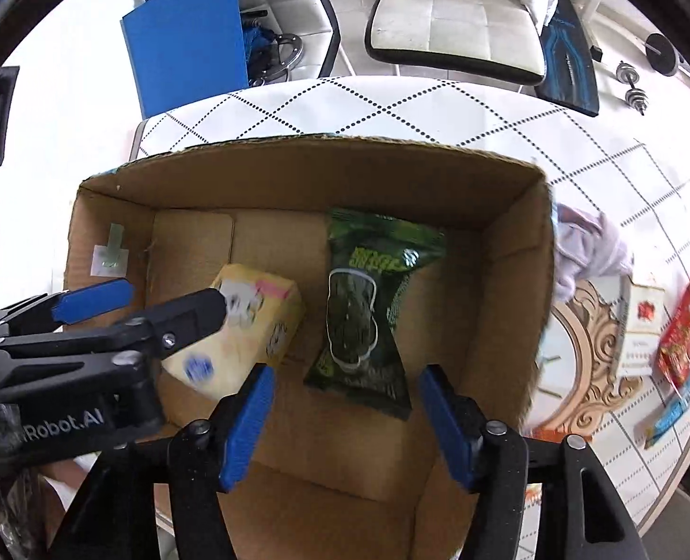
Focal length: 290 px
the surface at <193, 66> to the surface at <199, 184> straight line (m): 0.572
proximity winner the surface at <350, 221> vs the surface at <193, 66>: surface at <350, 221>
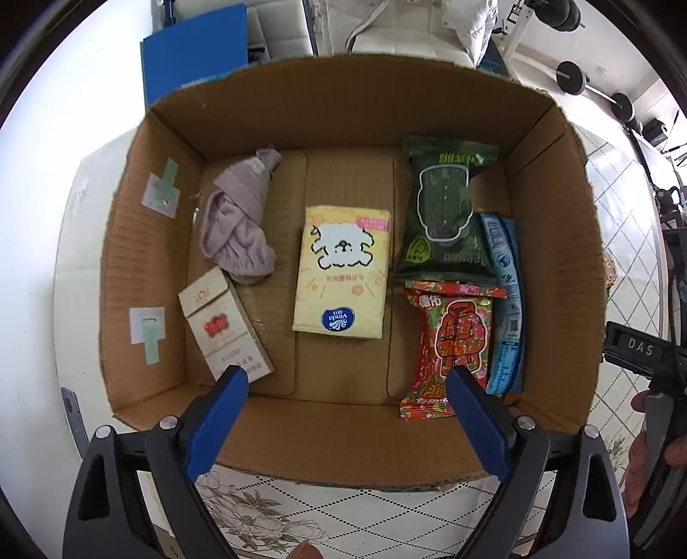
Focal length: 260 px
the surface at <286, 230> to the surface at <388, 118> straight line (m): 0.133
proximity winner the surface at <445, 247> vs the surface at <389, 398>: surface at <445, 247>
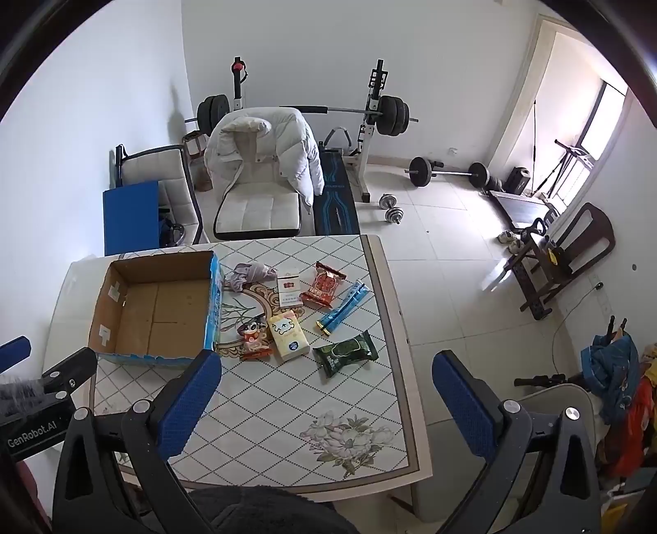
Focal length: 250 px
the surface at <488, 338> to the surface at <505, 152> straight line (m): 2.119
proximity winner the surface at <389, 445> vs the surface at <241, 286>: surface at <389, 445>
